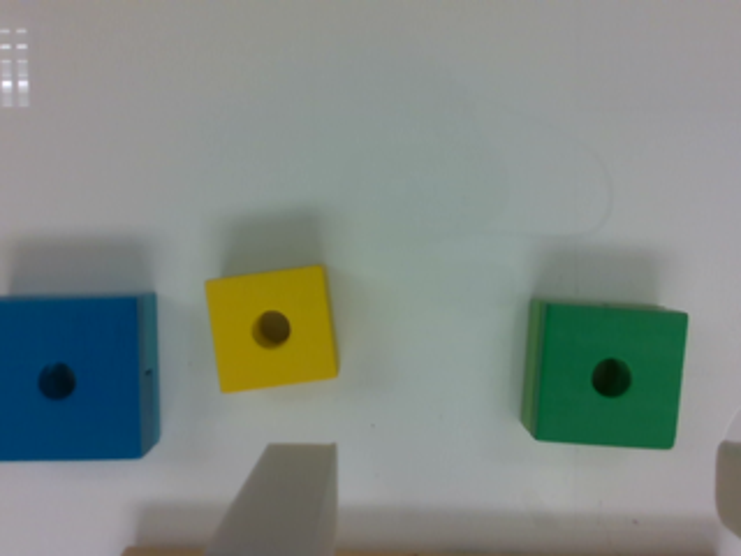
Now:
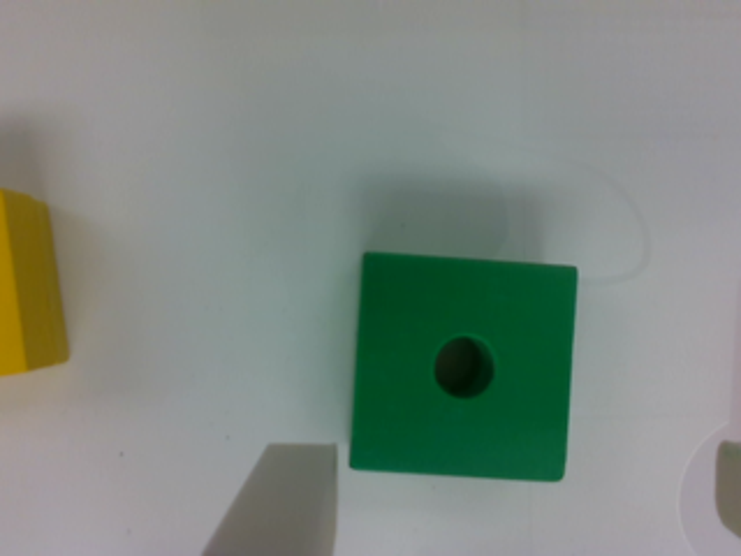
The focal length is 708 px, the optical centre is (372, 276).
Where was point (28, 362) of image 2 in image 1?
[336, 372]
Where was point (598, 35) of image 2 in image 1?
[698, 144]
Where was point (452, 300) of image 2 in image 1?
[604, 334]
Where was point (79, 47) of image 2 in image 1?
[345, 161]
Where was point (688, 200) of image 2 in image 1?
out of view
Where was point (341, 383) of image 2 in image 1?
[517, 382]
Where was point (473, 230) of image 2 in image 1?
[608, 279]
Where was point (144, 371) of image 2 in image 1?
[388, 373]
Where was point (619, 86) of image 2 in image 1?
[712, 179]
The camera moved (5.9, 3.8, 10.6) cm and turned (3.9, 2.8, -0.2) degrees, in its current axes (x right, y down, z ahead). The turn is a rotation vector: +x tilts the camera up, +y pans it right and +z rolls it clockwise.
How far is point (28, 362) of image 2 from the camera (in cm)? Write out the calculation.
Same point in image 1: (336, 372)
Lens distortion: small
With the camera's turn undone = (336, 372) rotated by (-3.9, -2.8, 0.2) degrees = (300, 422)
Shift in x = 300 - 28 = 272 px
Pixels from centre = 300 - 372 = -72 px
Depth = (focal length * move right - pixels from centre * move ahead) / shift = (708 * 5.9 - (-72) * 10.6) / 272 = (4177.2 - (-763.2)) / 272 = 4940.4 / 272 = 18.2 cm
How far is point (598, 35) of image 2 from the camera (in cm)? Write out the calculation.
Same point in image 1: (698, 144)
Lens distortion: small
With the camera's turn undone = (698, 144) rotated by (-3.9, -2.8, 0.2) degrees = (654, 197)
Shift in y = 197 - 35 = 162 px
Pixels from centre = 197 - 276 = -79 px
Depth = (focal length * move down - pixels from centre * move ahead) / shift = (708 * 3.8 - (-79) * 10.6) / 162 = (2690.4 - (-837.4)) / 162 = 3527.8 / 162 = 21.8 cm
